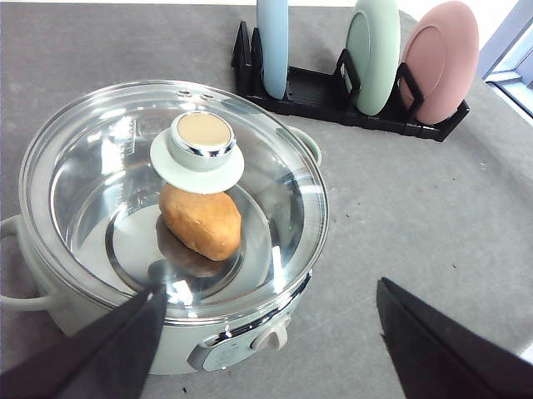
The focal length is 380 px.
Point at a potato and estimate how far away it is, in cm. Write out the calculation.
Location: (204, 220)
Edge pixels: (163, 218), (239, 229)
Apparent span = sqrt((239 - 163)^2 + (229 - 218)^2) = 77 px
Real span: about 7.5 cm
Distance = focal length * real span / apparent span = 380 * 7.5 / 77 = 37.0 cm
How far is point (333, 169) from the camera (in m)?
0.59
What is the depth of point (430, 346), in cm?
9.1
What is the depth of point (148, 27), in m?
0.68
